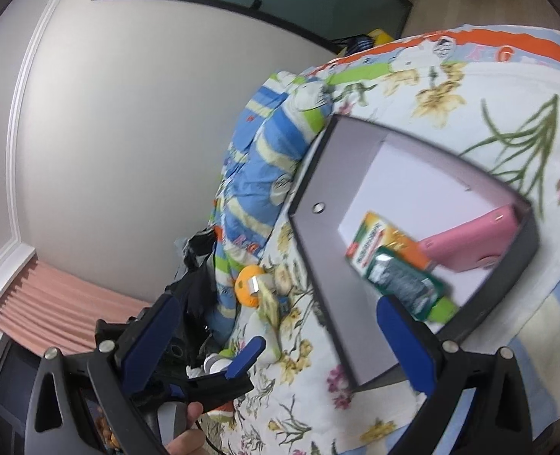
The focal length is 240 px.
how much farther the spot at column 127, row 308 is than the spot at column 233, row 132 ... 24.0 centimeters
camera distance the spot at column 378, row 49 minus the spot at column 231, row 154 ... -75.5 centimeters
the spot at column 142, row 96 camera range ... 103.6 centimeters
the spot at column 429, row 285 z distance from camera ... 20.3 centimeters
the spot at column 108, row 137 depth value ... 108.4 centimeters
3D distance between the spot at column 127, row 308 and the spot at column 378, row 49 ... 215.4 centimeters
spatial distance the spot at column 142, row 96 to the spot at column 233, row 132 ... 61.6 centimeters
